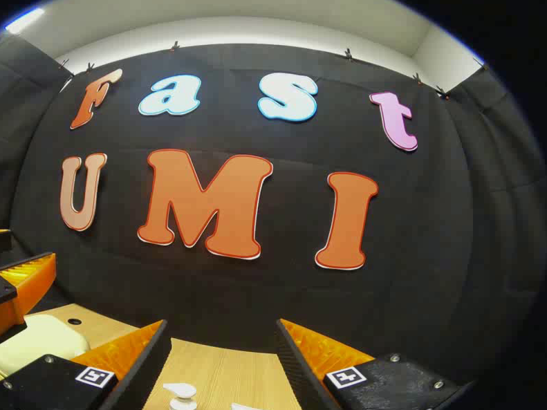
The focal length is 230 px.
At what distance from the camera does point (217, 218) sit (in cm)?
57.7

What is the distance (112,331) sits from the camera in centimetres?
47.0

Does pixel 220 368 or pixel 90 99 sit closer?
pixel 220 368

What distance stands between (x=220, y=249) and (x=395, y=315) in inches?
25.16

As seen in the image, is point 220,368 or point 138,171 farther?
point 138,171

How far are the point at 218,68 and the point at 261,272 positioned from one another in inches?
31.14

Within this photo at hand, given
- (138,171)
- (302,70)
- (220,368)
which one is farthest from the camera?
(302,70)

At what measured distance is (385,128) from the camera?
0.643 meters

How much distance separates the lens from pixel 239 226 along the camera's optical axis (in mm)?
578

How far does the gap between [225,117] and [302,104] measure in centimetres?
24.5

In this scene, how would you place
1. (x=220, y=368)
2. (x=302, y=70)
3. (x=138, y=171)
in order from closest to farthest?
1. (x=220, y=368)
2. (x=138, y=171)
3. (x=302, y=70)

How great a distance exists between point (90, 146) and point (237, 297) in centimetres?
79.3

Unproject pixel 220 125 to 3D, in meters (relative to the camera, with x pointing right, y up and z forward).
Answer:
(-0.143, 0.272, 0.611)

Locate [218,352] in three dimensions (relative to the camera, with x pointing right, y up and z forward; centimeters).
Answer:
(-14.4, -52.7, 54.2)

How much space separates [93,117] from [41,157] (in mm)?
358

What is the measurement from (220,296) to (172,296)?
152mm

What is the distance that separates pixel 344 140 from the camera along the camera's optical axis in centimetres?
62.4

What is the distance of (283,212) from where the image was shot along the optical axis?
0.588 metres

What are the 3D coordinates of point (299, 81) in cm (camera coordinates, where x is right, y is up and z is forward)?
(11.5, 47.7, 64.7)

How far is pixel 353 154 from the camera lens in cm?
62.1

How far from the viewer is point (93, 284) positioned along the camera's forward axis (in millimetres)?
540

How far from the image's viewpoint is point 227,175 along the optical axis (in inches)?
23.16
